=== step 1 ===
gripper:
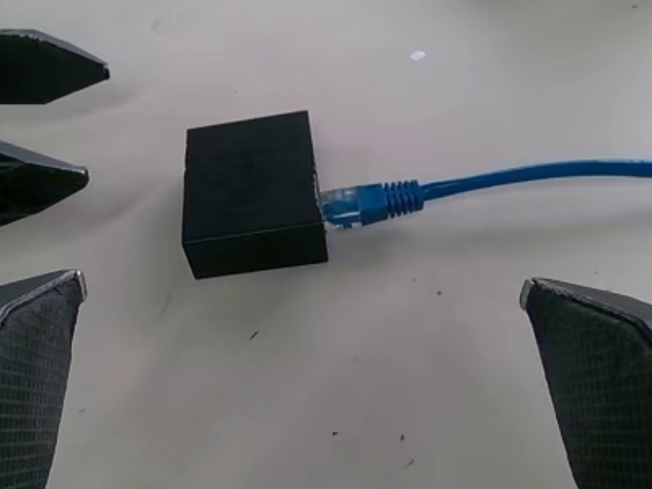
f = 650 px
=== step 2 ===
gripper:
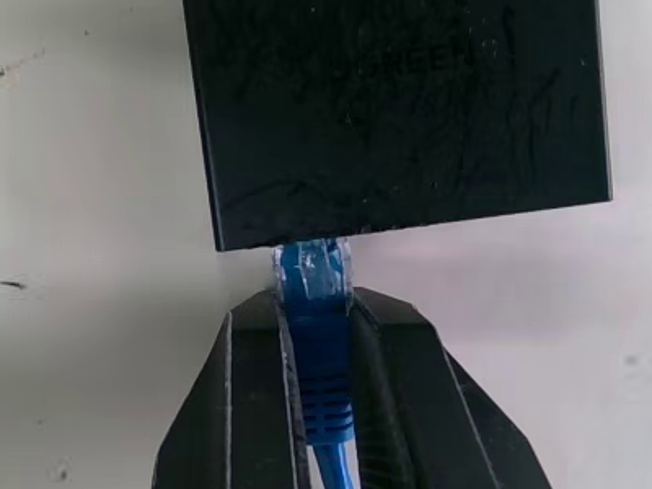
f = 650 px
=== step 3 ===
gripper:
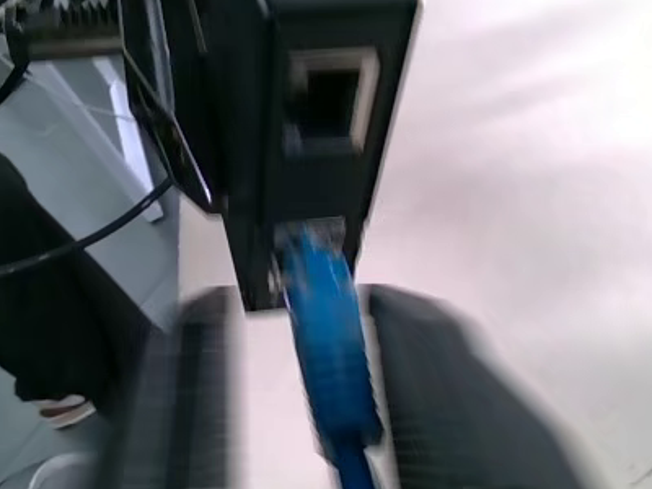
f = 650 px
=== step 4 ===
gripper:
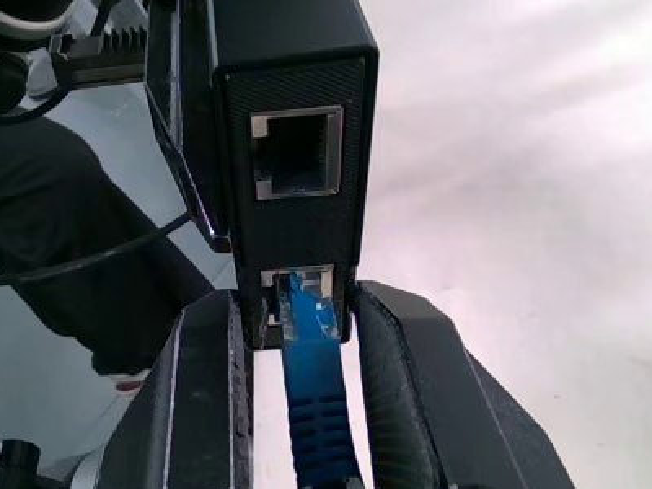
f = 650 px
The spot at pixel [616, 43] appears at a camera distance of 11 inches.
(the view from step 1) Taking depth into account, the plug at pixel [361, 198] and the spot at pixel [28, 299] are 6 inches apart.
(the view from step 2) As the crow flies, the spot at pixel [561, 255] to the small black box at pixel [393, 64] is 2 inches.
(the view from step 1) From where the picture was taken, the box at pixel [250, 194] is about 8 inches away.
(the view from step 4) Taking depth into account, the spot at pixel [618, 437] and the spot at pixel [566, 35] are 7 inches apart.
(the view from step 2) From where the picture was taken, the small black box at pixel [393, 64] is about 3 inches away.
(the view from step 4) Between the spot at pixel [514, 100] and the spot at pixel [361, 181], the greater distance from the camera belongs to the spot at pixel [514, 100].
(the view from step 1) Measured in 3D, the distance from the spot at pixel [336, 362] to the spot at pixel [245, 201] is 2 inches.
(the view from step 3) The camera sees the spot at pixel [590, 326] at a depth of 8 inches.
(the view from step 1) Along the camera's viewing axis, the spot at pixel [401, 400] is 7 inches out.
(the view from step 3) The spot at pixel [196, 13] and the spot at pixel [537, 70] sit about 8 inches from each other.
